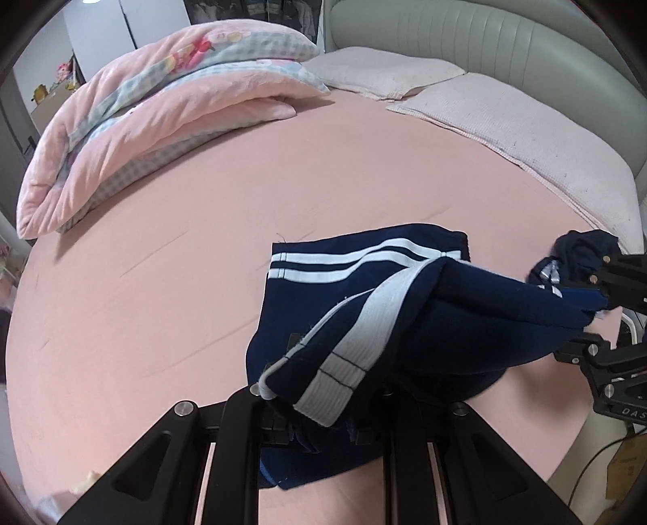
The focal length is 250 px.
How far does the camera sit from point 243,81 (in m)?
0.394

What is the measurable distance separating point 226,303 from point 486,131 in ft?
1.903

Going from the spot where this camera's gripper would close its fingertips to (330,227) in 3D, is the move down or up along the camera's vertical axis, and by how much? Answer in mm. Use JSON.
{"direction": "up", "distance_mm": 92}

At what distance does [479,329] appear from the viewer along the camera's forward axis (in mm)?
68

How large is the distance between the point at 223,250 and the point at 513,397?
371 mm

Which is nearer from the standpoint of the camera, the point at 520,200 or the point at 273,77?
the point at 520,200

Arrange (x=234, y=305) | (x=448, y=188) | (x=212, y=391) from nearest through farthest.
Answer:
(x=212, y=391)
(x=234, y=305)
(x=448, y=188)

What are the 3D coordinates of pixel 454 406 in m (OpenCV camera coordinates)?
(0.044, 0.043, 0.064)

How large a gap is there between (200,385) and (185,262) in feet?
0.560

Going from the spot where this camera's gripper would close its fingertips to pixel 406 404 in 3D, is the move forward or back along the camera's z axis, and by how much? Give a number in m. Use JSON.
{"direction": "back", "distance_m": 0.063}

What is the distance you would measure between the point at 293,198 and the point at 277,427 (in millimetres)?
314

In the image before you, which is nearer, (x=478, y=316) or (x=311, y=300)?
(x=478, y=316)

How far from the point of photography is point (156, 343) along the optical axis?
0.244 metres

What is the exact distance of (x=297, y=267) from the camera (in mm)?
248

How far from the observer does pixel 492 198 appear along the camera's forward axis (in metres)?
0.293

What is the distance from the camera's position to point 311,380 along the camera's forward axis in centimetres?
6.7

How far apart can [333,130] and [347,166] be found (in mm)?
147

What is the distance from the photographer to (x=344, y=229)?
0.293m

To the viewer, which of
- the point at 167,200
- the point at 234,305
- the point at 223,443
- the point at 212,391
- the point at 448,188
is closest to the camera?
the point at 223,443

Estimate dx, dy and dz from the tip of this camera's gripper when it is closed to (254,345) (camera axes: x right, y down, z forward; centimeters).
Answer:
(-5.9, 2.9, 8.4)

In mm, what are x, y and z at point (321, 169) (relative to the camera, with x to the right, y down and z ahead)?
(2, -168, 368)

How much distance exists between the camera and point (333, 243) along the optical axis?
267 mm

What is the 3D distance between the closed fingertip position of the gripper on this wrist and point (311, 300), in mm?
101

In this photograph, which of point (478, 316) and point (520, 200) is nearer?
point (478, 316)

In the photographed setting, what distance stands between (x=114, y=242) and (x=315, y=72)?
2.811 feet

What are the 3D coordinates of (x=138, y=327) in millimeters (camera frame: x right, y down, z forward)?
(-243, 69, 260)

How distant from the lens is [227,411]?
6.5cm
